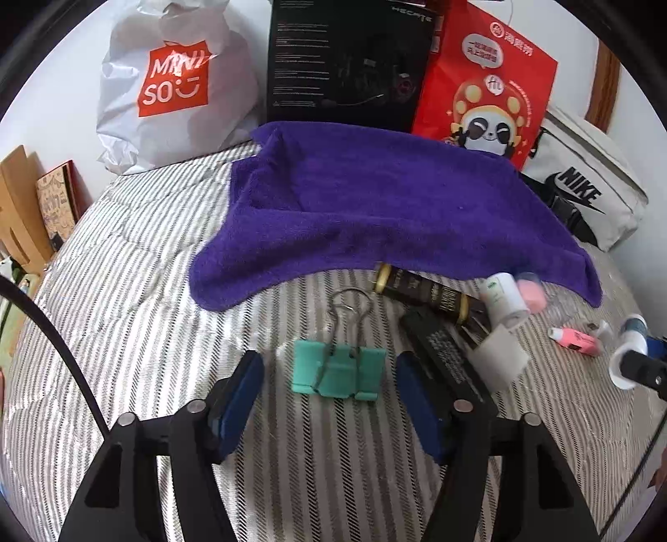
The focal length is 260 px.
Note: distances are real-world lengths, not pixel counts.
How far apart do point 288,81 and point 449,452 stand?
370 millimetres

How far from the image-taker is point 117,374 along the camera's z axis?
102mm

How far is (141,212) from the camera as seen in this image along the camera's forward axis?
192mm

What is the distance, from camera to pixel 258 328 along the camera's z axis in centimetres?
13.4

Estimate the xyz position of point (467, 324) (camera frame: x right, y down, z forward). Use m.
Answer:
(0.086, 0.021, 0.141)

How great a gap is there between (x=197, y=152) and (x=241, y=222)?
0.711ft

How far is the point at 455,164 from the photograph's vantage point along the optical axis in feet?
0.929

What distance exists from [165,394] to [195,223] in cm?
13.7

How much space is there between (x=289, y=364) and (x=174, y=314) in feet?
0.252

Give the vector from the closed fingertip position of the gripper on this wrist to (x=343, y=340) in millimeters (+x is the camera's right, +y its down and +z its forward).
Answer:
(8, -8, 4)

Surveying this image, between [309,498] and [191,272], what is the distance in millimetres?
131

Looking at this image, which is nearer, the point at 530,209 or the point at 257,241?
the point at 257,241

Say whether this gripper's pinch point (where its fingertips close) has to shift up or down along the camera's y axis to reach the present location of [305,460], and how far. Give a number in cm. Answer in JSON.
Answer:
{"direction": "down", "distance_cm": 4.0}

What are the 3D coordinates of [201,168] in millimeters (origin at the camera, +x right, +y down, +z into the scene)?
(-148, -141, 248)

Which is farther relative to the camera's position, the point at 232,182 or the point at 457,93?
the point at 457,93

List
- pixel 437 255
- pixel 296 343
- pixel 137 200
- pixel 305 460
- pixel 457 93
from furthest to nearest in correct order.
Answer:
pixel 457 93, pixel 137 200, pixel 437 255, pixel 296 343, pixel 305 460

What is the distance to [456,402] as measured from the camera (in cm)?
7.1

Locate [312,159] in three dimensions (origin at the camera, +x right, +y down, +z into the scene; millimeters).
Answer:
(-18, -143, 255)

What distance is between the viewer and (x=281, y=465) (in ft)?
0.300

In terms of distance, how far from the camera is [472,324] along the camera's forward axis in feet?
0.457

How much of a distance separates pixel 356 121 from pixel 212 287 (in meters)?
0.297

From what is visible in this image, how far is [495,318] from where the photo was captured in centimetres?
13.6

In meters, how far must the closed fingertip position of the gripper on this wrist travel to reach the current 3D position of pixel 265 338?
0.034

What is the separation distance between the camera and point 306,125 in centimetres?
25.6

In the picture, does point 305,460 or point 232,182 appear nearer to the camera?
point 305,460

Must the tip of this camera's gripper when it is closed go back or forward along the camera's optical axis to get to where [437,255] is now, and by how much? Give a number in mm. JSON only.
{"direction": "forward", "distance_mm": 24}

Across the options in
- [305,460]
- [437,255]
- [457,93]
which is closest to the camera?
[305,460]
